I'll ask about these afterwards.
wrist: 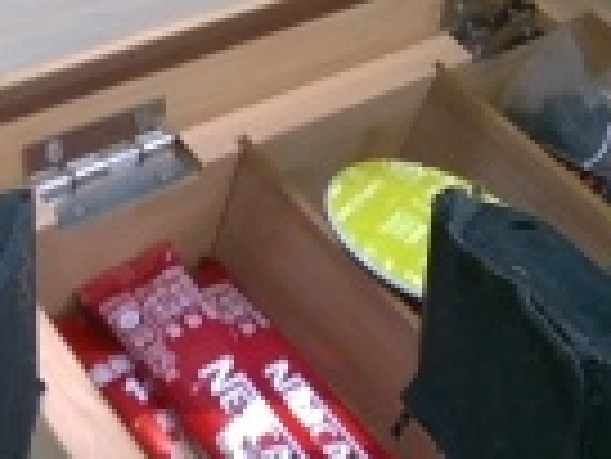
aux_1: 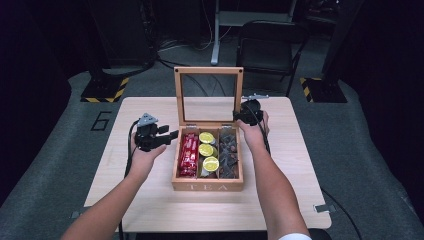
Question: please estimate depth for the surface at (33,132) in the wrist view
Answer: 207 millimetres.

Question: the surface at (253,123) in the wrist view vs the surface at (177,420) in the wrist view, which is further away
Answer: The surface at (253,123) in the wrist view.

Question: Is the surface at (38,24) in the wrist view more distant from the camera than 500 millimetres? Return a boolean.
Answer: False

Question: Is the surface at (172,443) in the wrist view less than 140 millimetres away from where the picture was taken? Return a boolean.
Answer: False

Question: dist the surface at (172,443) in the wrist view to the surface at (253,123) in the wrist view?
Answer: 81 millimetres.

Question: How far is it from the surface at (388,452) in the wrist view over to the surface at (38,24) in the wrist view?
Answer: 124 millimetres.

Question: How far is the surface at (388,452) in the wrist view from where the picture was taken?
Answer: 229 millimetres.

